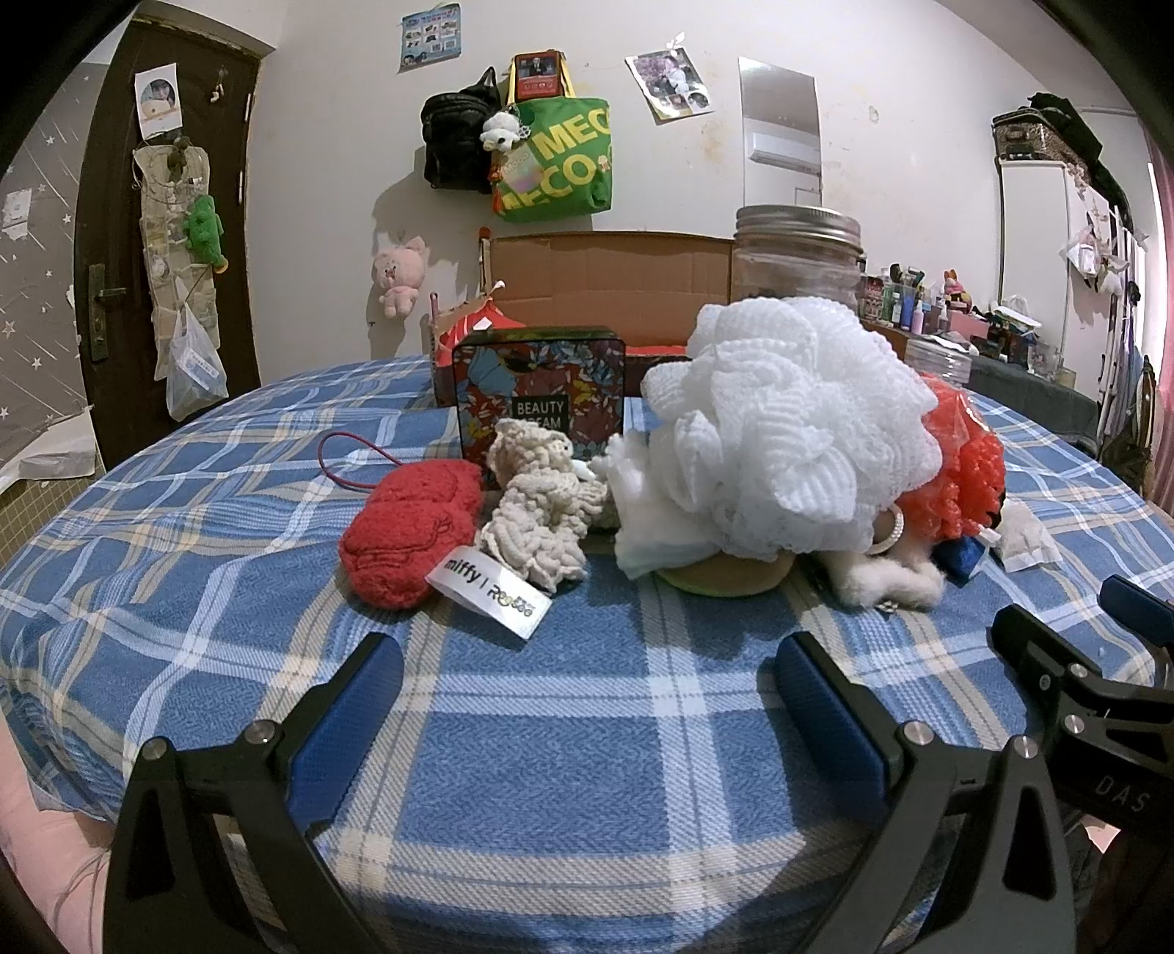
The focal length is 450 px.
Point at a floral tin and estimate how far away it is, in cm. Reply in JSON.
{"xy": [540, 390], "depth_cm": 17.2}
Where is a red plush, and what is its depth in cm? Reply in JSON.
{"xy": [408, 525], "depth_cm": 12.0}
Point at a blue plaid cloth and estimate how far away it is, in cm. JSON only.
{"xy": [573, 720], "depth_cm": 9.5}
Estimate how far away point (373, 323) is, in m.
1.293
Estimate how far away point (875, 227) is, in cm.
113.2
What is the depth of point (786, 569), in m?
0.135
